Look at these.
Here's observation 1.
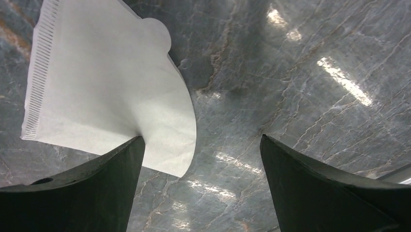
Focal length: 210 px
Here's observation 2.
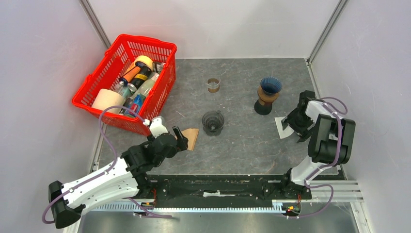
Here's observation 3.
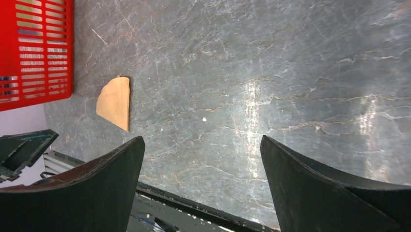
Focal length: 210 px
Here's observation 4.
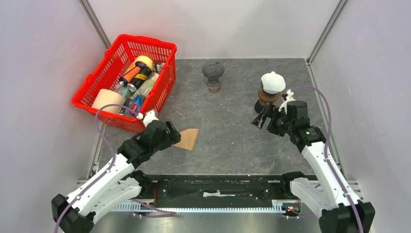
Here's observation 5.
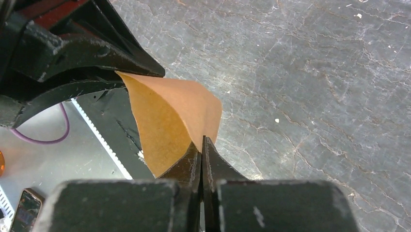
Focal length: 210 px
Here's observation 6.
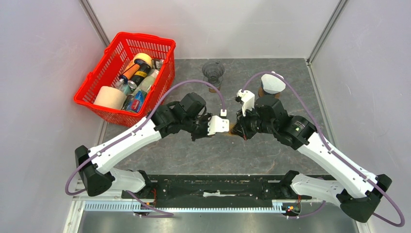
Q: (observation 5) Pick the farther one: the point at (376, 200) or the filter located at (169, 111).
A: point at (376, 200)
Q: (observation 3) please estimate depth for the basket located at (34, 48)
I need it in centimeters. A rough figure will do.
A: 44
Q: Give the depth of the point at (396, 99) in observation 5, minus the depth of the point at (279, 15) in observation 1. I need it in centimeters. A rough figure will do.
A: 20
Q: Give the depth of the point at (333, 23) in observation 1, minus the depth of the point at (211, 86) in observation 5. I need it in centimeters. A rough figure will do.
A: -29
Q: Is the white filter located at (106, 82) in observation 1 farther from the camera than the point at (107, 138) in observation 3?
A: No.
